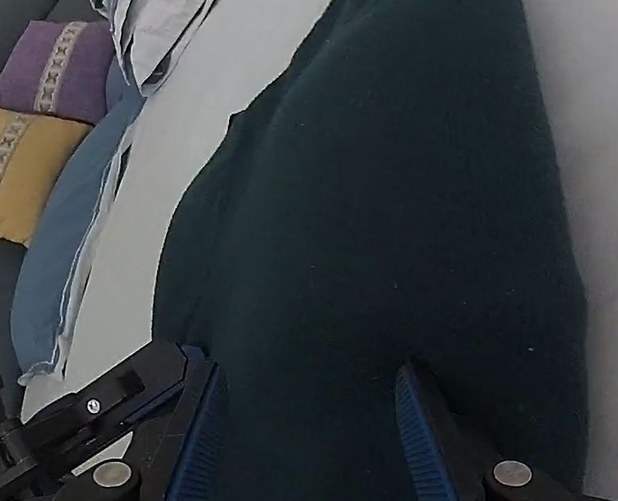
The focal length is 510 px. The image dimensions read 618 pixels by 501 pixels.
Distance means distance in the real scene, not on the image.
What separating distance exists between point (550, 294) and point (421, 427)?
5.2 cm

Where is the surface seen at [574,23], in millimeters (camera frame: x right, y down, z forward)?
(103, -90, 169)

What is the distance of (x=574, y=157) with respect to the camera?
6.08 inches

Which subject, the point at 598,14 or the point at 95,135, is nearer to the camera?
the point at 598,14

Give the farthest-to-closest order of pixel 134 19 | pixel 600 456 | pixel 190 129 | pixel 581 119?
pixel 134 19 → pixel 190 129 → pixel 581 119 → pixel 600 456

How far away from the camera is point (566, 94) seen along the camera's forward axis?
16.5 centimetres

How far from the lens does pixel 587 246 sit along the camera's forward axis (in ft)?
0.46

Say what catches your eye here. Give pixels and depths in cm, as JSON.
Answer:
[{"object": "yellow cushion", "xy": [0, 176], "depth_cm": 133.2}, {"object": "purple cushion", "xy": [51, 61], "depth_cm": 145.3}]

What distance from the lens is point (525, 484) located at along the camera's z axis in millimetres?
74

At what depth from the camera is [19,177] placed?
134.6cm

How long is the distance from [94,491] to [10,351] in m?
1.59

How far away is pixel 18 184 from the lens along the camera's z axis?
1.34 m

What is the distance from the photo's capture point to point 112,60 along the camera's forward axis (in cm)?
146.5

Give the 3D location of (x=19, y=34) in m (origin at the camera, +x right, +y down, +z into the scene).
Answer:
(-1.094, -0.822, 1.608)

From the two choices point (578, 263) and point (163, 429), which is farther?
point (578, 263)

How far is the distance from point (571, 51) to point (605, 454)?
0.14m

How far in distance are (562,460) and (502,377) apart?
1.07 inches

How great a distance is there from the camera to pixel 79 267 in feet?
3.55
